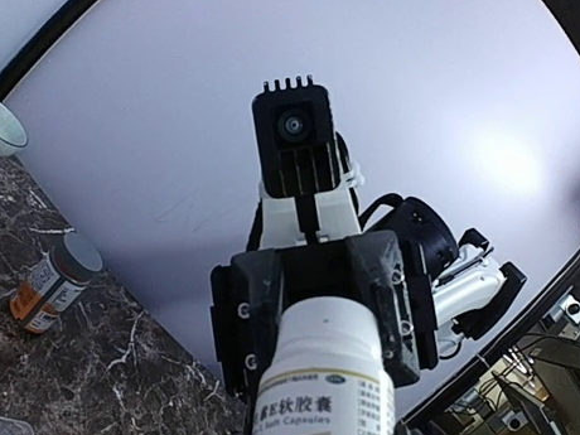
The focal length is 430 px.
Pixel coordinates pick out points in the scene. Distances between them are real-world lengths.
**Question:** If I drew a straight line from the spot at <155, 344> to the spot at <119, 110>, how long would it be? A rough figure will do. Tell me briefly.
**Answer:** Roughly 40 cm.

**Question:** how far apart the spot at <173, 322> and the spot at <182, 168>
A rough figure will do. Tell me briefly.
**Answer:** Looks like 27 cm.

**Question:** Could you estimate how far the spot at <402, 106> is from the camera? A rough figure will do. Answer in a sentence.
**Answer:** The depth is 71 cm.

**Question:** Find the distance between the spot at <83, 34> and the camera. A rough figure will do. Tell me briefly.
**Answer:** 69 cm.

**Question:** The spot at <121, 409> is how far from the camera? A rough figure will do. Tell me briefly.
**Answer:** Roughly 43 cm.

**Question:** When you look at this picture and think about how far things are from the camera, which would you say is nearer, the spot at <182, 168> or the spot at <155, 344>? Answer in a sentence.
**Answer:** The spot at <155, 344> sits closer.

